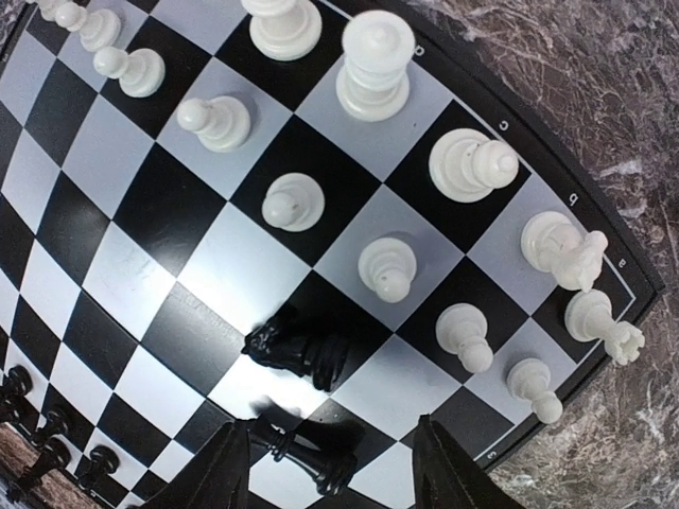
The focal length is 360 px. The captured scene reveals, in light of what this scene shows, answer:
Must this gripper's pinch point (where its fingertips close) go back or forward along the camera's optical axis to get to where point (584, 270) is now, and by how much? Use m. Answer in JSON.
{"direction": "back", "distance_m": 0.025}

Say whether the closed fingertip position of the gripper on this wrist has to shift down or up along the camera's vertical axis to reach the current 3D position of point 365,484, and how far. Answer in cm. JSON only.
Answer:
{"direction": "down", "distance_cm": 3.9}

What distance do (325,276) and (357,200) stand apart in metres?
0.024

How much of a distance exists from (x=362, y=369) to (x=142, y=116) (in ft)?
0.351

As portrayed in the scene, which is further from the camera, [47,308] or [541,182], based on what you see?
[47,308]

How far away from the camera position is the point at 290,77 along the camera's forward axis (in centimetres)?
9.3

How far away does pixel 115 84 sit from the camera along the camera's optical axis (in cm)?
9.8

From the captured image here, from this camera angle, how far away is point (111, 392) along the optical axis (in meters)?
0.126

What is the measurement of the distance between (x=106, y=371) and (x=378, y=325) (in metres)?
0.109

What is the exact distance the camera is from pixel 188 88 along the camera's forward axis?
9.6cm

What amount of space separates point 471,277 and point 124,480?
0.186 metres

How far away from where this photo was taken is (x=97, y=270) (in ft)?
0.371

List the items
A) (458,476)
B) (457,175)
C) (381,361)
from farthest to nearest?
(381,361)
(457,175)
(458,476)

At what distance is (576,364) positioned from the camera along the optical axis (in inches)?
4.15

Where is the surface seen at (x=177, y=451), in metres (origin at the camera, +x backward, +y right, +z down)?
(-0.129, -0.064, 0.083)

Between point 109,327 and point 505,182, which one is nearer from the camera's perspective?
point 505,182

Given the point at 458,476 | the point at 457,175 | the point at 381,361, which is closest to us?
the point at 458,476

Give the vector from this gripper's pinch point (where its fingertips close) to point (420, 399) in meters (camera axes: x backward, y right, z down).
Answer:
(-0.019, 0.030, -0.004)

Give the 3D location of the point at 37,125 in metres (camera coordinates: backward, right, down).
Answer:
(-0.103, -0.113, -0.050)

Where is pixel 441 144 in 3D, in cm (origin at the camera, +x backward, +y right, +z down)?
(-8.8, 2.9, -2.9)

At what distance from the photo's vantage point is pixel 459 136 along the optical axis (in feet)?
0.283

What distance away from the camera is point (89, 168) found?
10.5 cm

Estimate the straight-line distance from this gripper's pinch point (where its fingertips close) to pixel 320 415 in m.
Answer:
0.024

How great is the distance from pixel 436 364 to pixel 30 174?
166mm

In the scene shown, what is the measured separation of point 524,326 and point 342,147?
0.079 meters

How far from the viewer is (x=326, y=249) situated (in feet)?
0.339

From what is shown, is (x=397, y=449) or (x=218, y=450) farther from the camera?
(x=397, y=449)
